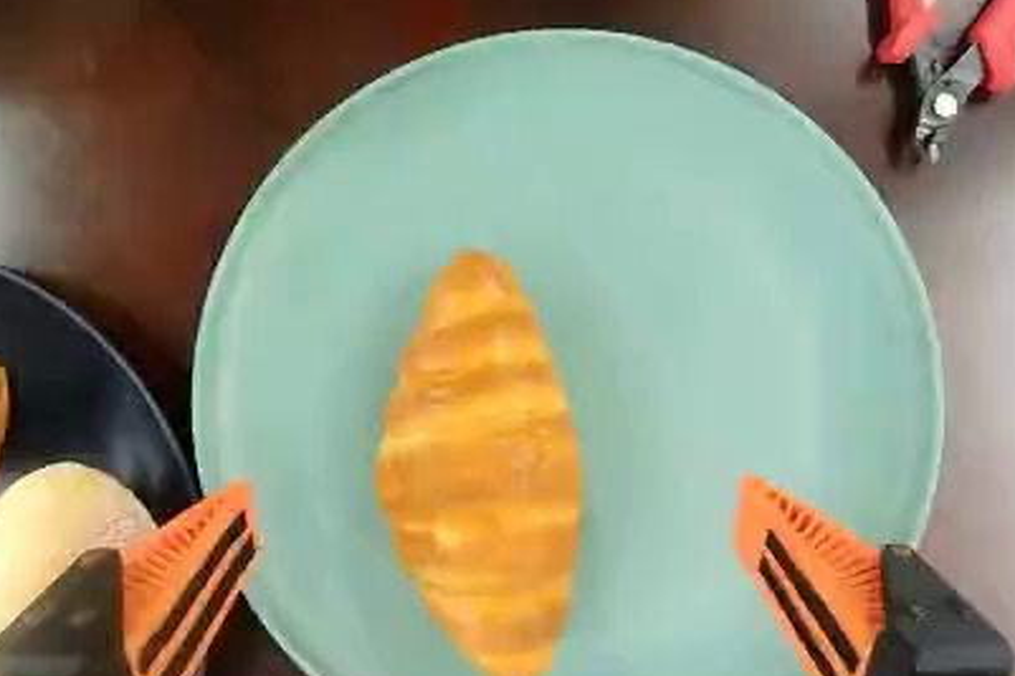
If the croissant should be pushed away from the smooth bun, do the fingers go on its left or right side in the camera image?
left
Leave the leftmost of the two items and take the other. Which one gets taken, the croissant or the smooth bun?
the croissant
